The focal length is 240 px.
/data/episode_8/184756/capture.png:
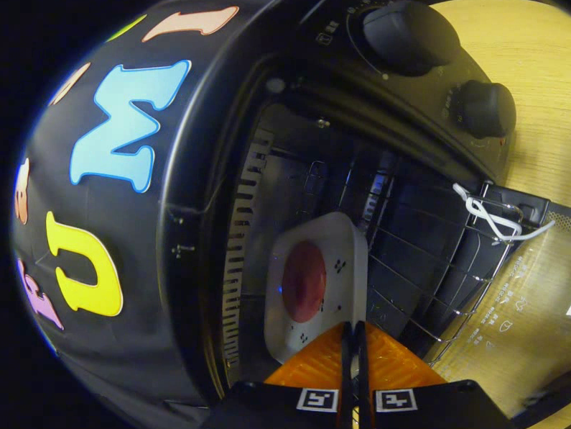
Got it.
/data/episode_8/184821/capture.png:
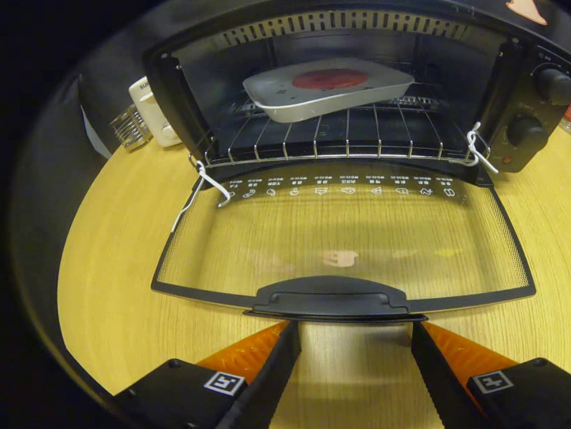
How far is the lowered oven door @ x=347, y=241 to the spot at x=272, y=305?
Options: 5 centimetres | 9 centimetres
9 centimetres
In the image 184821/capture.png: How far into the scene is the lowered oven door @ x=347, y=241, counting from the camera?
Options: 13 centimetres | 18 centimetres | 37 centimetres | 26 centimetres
18 centimetres
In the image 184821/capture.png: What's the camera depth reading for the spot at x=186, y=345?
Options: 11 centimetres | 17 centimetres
17 centimetres
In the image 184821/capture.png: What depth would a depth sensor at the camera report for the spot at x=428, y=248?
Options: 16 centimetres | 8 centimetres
16 centimetres
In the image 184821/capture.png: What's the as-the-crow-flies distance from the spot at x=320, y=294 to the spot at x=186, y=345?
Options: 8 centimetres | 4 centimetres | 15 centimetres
15 centimetres
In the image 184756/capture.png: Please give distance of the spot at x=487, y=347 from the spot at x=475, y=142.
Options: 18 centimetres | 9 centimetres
18 centimetres
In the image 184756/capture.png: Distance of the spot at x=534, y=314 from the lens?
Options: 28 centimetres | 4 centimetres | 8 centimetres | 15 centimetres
8 centimetres
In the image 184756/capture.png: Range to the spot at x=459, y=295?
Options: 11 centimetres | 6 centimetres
11 centimetres
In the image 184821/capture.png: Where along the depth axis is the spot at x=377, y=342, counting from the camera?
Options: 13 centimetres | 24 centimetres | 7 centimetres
13 centimetres
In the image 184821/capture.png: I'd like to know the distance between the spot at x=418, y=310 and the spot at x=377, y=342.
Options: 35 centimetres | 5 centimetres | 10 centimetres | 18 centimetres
5 centimetres
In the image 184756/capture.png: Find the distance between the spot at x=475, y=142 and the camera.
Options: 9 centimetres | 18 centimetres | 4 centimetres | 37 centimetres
9 centimetres
